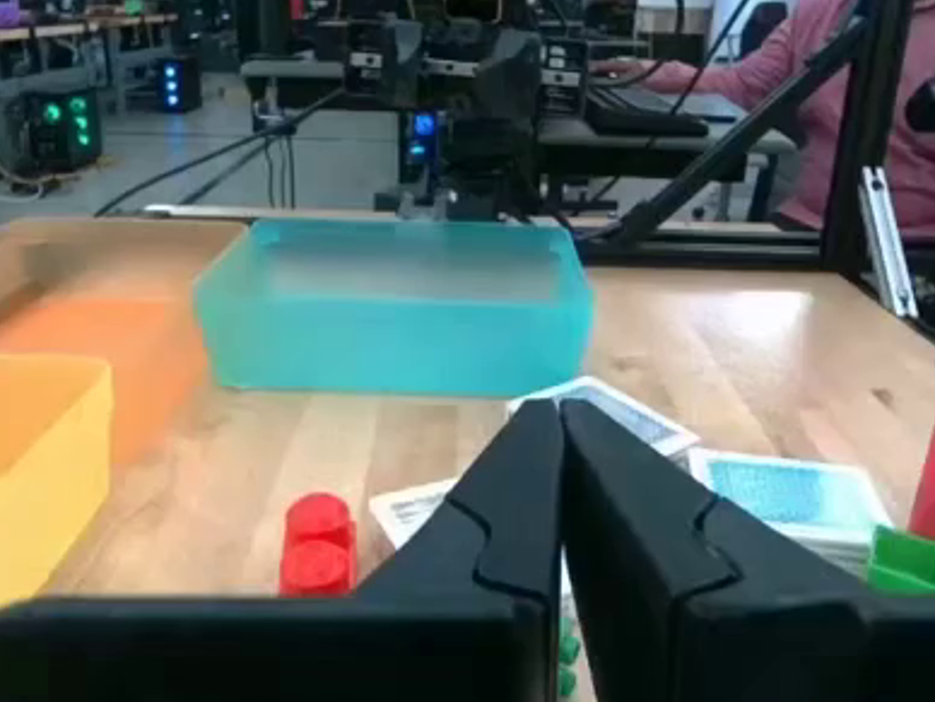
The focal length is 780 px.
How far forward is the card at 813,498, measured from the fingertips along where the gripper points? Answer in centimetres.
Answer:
22.1 cm
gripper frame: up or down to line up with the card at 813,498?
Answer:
Down
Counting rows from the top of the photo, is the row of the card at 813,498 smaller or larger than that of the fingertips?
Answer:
Larger
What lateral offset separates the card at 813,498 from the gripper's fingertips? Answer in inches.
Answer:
Right 5.9 in
